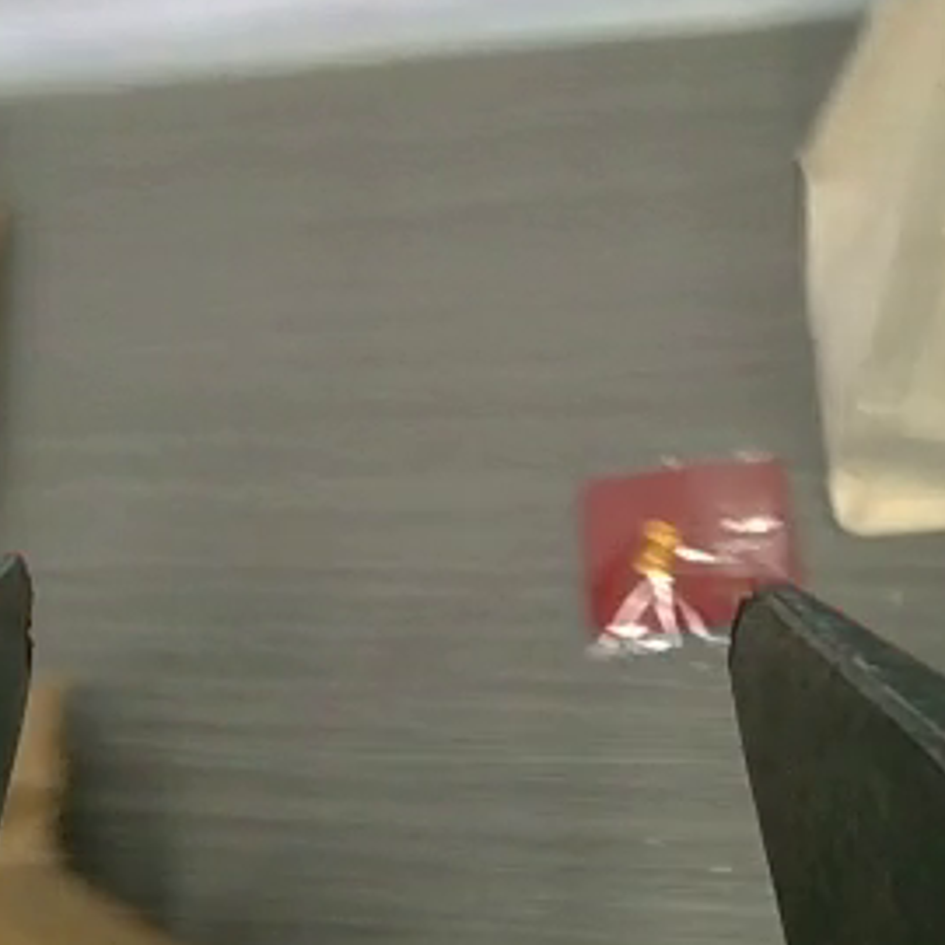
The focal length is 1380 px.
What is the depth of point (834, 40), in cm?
52.8
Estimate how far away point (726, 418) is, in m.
0.473
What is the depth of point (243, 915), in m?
0.444
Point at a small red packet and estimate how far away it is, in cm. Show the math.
Position in the image: (680, 540)
Edge pixels: (585, 570), (793, 542)
Size in pixels = √((793 − 585)² + (570 − 542)²) = 210 px
Actual size ≈ 6.9 cm
Distance = focal length × actual size / size in pixels = 1380 × 6.9 / 210 = 45.3 cm
